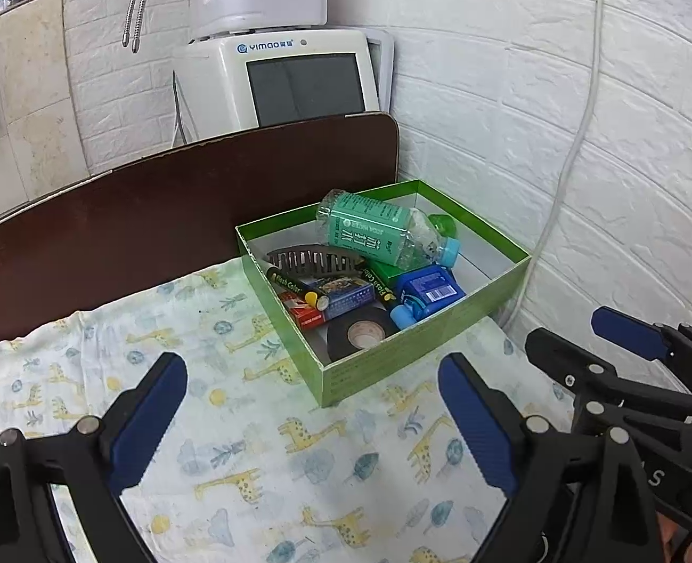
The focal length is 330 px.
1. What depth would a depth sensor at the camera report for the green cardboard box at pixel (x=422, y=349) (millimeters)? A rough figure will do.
294mm
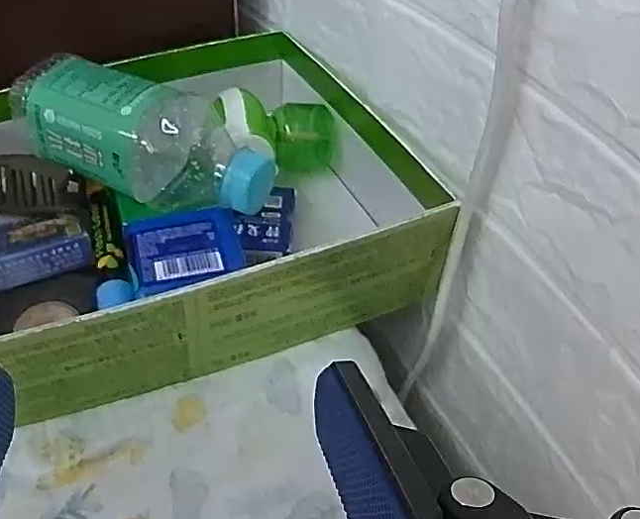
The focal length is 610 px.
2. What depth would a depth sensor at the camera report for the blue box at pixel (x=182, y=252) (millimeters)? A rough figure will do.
308mm
